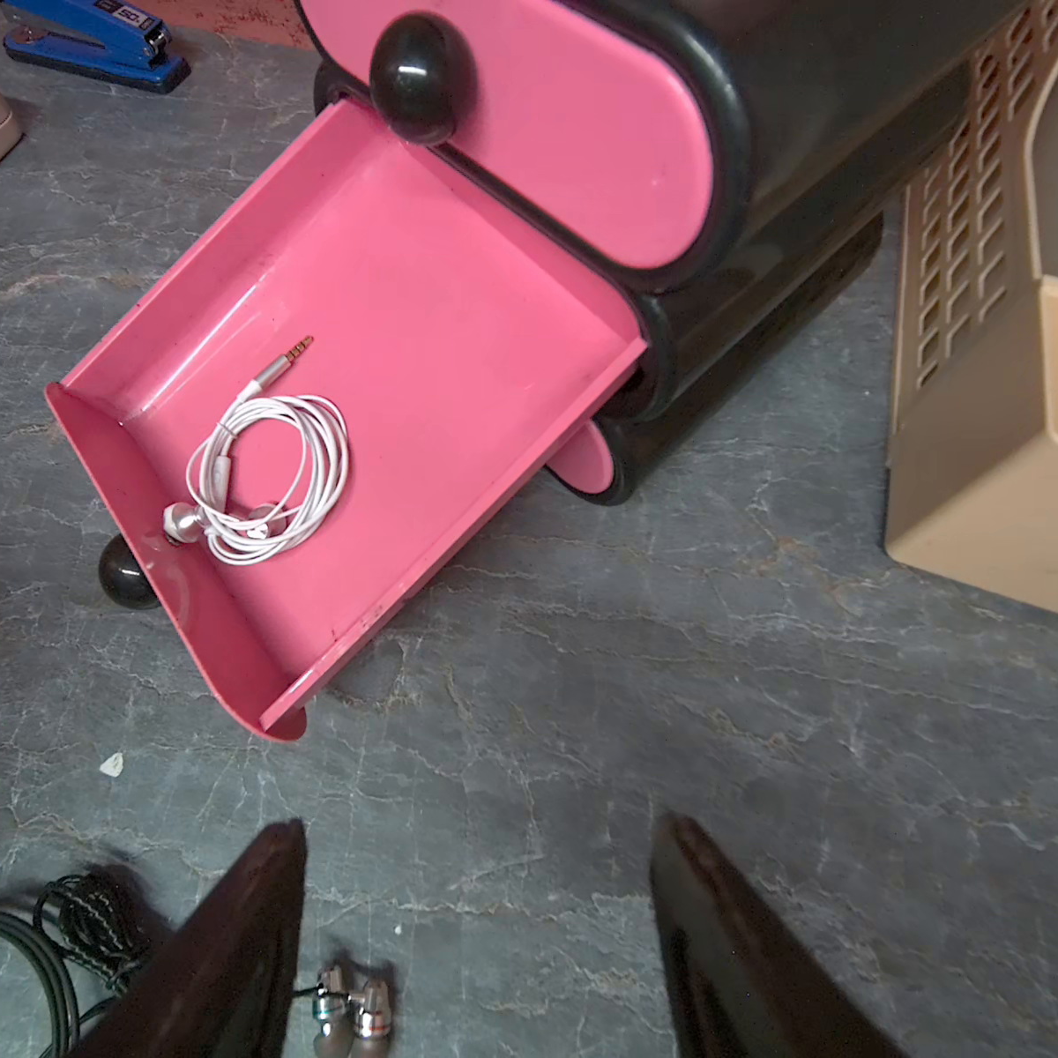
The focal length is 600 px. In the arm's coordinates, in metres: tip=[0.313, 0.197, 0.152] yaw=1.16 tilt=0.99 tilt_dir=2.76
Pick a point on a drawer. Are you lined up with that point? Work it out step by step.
Drawer: pixel (440, 302)
Spot straight below the gripper: (487, 873)
Error right in the picture ≈ -0.018 m
Error up in the picture ≈ 0.193 m
Picture right, in the arm's axes = (cos(yaw), sin(yaw)) = (cos(1.16), sin(1.16)) = (0.399, 0.917)
Picture up, in the arm's axes = (-sin(yaw), cos(yaw)) = (-0.917, 0.399)
Move = error right × picture right + error up × picture up = -0.018 × (0.399, 0.917) + 0.193 × (-0.917, 0.399) = (-0.184, 0.061) m
New position = tip + move = (0.313, 0.197) + (-0.184, 0.061) = (0.129, 0.258) m
Distance to move = √((-0.184)² + 0.061²) = 0.194 m
Lined up (within 0.02 m)? 0.194 ≥ 0.02, so no
